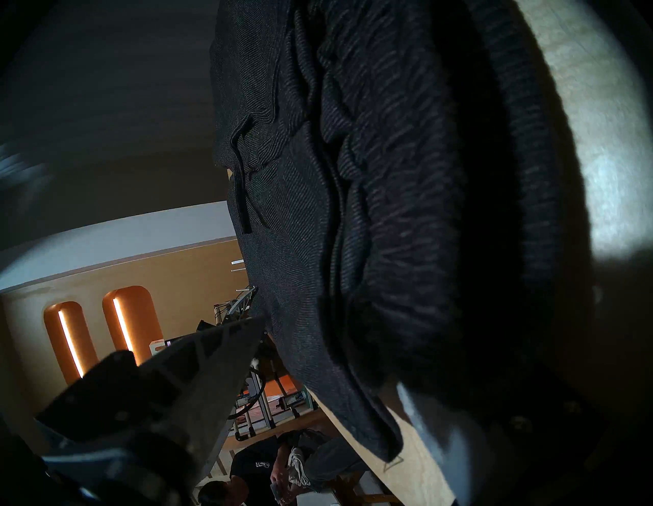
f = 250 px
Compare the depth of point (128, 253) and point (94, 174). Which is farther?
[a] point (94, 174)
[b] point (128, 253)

a

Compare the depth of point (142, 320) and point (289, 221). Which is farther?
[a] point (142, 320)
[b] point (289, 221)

a

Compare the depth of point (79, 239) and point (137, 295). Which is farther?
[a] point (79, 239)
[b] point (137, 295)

b

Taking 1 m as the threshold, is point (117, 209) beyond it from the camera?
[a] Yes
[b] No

a

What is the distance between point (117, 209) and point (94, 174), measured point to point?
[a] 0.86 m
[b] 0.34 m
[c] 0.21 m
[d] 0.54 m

b

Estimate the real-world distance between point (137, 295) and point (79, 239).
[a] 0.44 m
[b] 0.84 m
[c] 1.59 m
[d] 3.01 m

b

